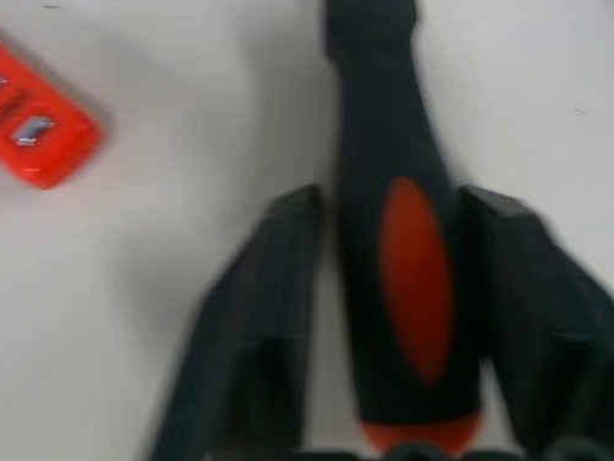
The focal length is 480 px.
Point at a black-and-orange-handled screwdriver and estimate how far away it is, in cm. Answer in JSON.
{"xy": [413, 316], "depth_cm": 7.9}
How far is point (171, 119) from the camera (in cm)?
10.5
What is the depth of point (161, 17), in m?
0.113
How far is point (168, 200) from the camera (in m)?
0.099
